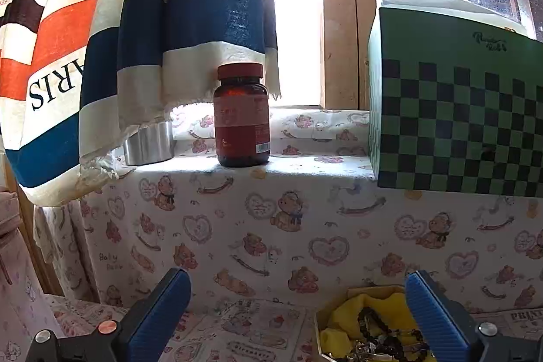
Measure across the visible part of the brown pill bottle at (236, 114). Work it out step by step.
Physical size ≈ 5.4 cm
Opposite edges: (213, 116), (269, 113)
Apparent size = √((269 - 213)² + (116 - 113)²) = 56 px
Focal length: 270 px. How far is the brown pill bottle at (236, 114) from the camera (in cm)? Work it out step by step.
Distance = focal length × physical size / apparent size = 270 × 5.4 / 56 = 26.0 cm
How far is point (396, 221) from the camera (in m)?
0.215
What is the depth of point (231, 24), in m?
0.206
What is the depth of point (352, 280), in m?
0.241
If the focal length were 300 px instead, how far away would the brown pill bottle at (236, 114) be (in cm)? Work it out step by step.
Distance = focal length × physical size / apparent size = 300 × 5.4 / 56 = 28.9 cm
